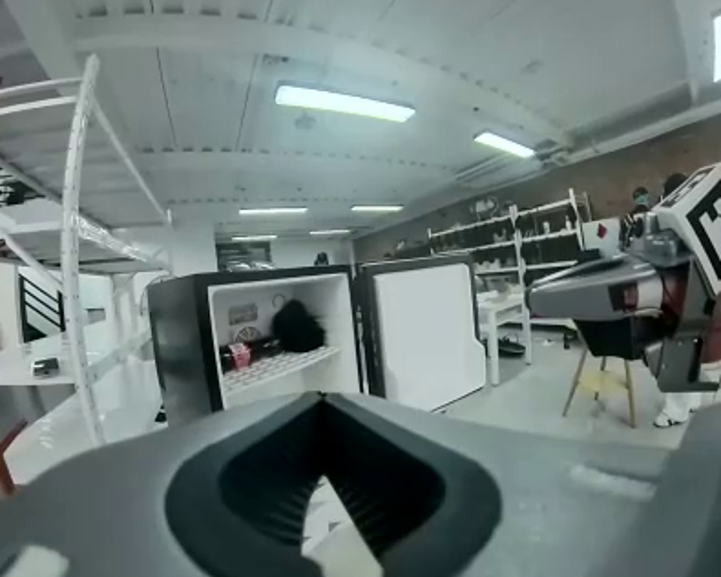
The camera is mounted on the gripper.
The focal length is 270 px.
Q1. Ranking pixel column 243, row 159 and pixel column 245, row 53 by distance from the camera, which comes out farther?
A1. Looks like pixel column 243, row 159.

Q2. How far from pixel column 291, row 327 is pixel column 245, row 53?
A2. 2.04 m or so.

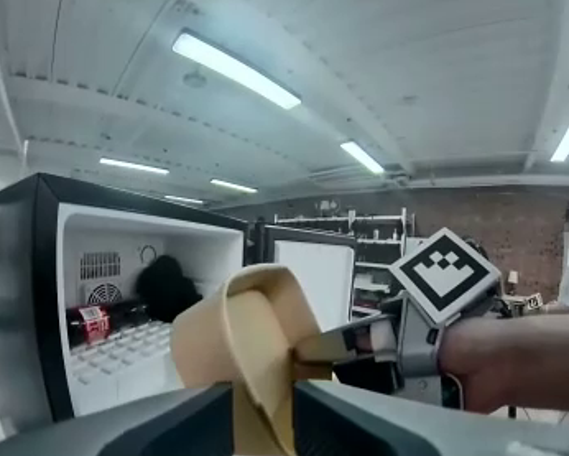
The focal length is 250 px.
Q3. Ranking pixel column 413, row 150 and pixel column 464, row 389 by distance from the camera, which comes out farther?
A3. Looks like pixel column 413, row 150.

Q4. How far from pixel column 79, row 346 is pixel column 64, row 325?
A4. 0.18 m or so.

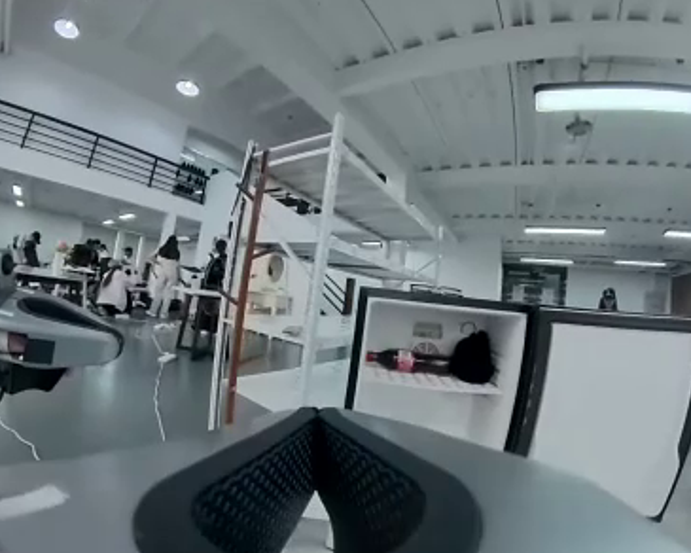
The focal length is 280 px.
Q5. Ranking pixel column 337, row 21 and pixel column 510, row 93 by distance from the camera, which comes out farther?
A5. Looks like pixel column 510, row 93.

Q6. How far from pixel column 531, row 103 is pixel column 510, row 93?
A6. 0.22 m or so.

